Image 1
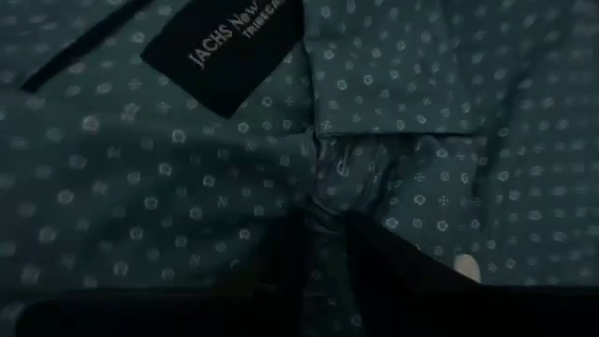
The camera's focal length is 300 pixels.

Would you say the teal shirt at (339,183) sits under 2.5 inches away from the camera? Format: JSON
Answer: {"answer": false}
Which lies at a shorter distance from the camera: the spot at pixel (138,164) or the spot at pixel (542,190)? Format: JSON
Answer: {"answer": "spot at pixel (138,164)"}
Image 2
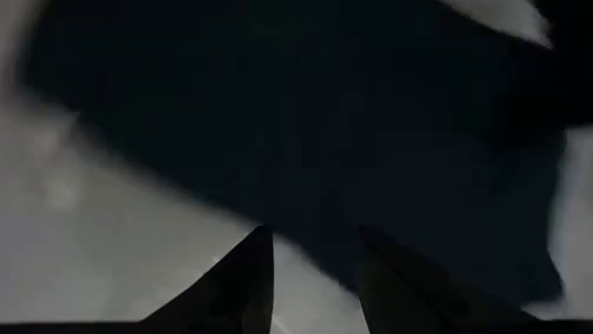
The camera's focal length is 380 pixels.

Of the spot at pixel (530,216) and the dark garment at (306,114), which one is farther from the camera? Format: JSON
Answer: {"answer": "spot at pixel (530,216)"}
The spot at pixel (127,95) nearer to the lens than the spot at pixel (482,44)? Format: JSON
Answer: {"answer": true}
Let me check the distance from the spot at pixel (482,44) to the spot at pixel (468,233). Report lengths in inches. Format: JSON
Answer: {"answer_in": 5.0}
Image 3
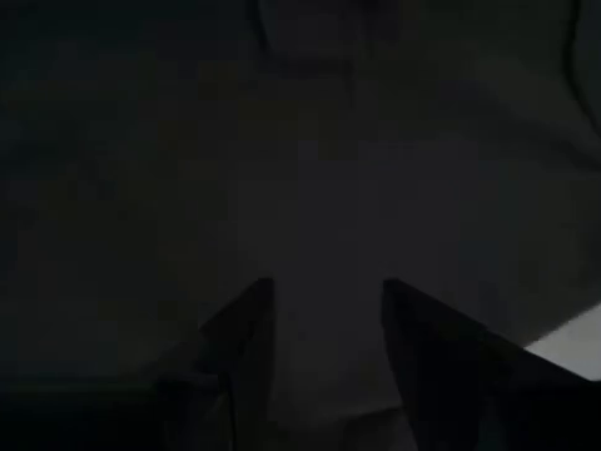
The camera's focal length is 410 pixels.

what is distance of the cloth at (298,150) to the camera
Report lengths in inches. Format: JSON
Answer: {"answer_in": 9.0}
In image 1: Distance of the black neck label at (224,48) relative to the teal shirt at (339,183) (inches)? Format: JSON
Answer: {"answer_in": 2.3}
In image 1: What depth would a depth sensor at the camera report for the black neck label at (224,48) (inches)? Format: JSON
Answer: {"answer_in": 3.9}
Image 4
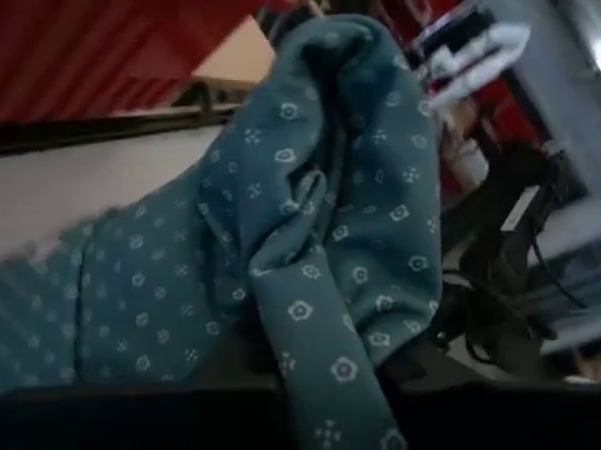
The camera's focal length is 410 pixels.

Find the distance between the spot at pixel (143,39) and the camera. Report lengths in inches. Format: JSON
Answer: {"answer_in": 13.3}
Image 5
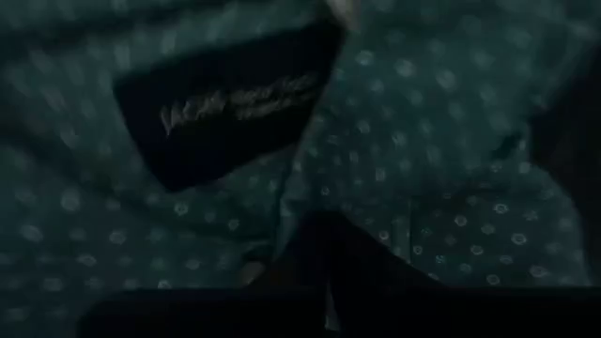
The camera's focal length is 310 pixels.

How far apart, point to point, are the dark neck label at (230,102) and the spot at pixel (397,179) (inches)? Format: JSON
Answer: {"answer_in": 3.3}
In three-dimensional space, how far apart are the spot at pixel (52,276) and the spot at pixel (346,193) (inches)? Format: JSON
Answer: {"answer_in": 5.2}
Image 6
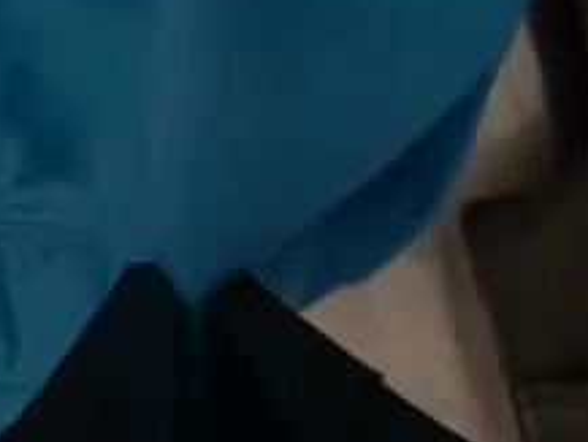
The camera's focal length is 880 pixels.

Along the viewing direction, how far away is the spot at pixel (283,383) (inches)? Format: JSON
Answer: {"answer_in": 3.0}
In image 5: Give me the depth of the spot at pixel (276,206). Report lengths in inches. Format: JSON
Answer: {"answer_in": 5.6}
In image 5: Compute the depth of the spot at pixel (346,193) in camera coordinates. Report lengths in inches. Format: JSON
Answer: {"answer_in": 5.5}
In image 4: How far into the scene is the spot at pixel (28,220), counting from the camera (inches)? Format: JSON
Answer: {"answer_in": 12.9}
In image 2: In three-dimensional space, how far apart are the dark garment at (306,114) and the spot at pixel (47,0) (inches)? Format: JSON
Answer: {"answer_in": 5.5}
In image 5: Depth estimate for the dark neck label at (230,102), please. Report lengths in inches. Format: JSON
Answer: {"answer_in": 5.2}
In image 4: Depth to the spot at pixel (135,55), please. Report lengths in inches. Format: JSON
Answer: {"answer_in": 13.9}
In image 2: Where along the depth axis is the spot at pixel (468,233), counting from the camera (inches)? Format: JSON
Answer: {"answer_in": 9.9}
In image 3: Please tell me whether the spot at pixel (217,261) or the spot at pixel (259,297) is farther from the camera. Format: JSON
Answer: {"answer": "spot at pixel (217,261)"}
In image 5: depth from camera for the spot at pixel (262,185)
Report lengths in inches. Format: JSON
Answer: {"answer_in": 5.6}
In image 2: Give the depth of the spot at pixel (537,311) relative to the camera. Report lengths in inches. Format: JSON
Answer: {"answer_in": 10.6}
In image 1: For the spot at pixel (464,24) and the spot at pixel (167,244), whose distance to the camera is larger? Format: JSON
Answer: {"answer": "spot at pixel (464,24)"}
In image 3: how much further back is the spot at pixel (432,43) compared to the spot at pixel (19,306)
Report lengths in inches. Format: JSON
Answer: {"answer_in": 1.5}
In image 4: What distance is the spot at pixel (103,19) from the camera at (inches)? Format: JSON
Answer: {"answer_in": 11.3}
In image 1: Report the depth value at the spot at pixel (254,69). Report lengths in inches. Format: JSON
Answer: {"answer_in": 4.0}
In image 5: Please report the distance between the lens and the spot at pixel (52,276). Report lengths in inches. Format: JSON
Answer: {"answer_in": 5.1}
